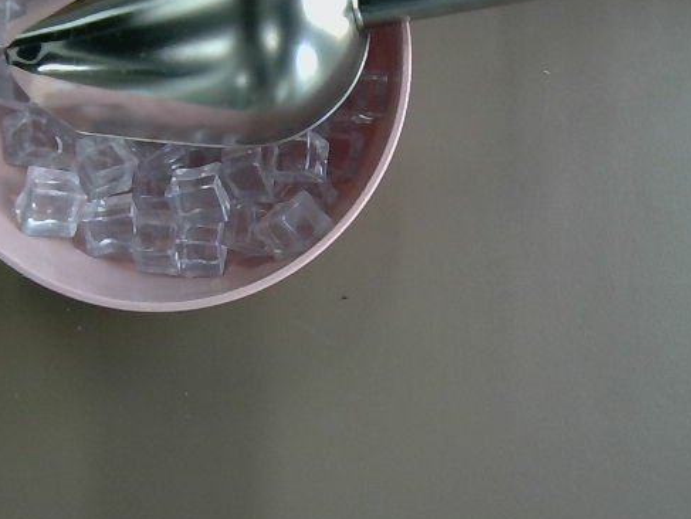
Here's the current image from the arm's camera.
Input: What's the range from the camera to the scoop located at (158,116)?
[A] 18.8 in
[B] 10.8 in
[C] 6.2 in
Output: B
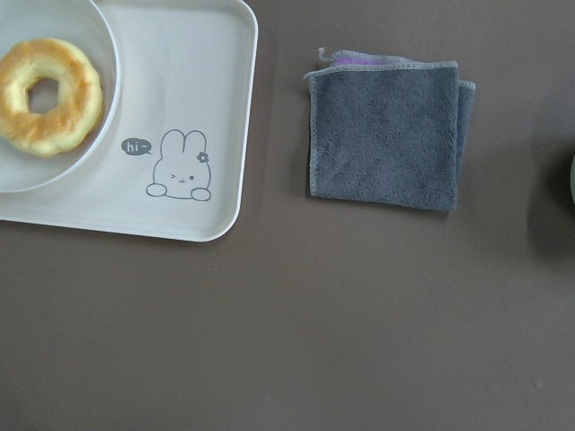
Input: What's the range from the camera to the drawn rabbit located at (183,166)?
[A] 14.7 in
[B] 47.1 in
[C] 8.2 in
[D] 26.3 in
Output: A
